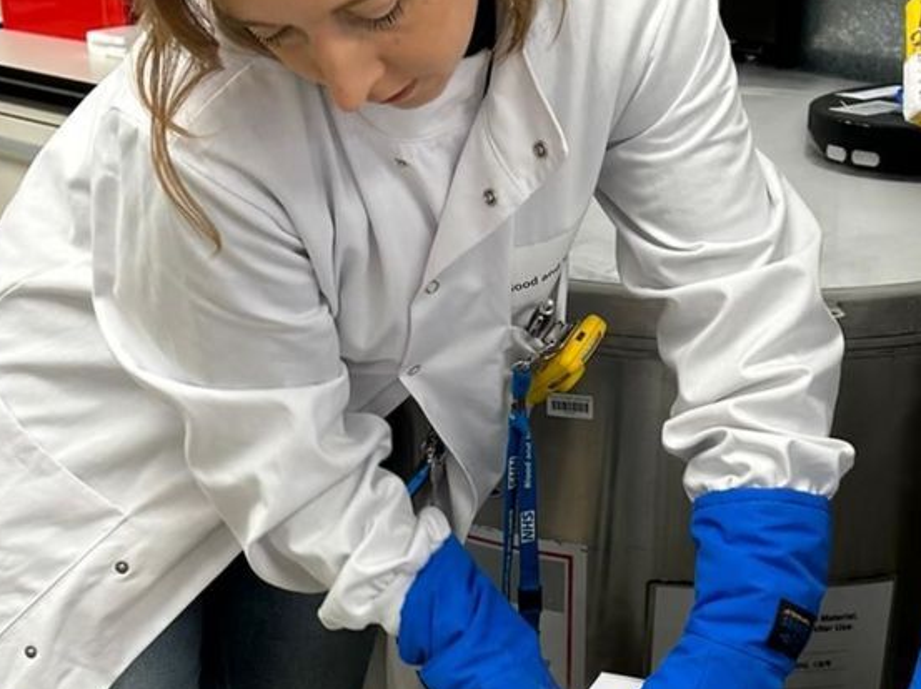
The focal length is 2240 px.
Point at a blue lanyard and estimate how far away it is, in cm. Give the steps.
Position in the image: (520, 505)
Opposite edges: (518, 365), (525, 621)
Size in the image = sqrt((525 - 518)**2 + (621 - 365)**2) = 256 px
True size ~ 20.6 cm
Distance from the camera = focal length * true size / size in the image = 2240 * 20.6 / 256 = 180.2 cm
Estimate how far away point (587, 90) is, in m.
1.624
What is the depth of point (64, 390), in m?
1.751
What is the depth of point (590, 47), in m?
1.615
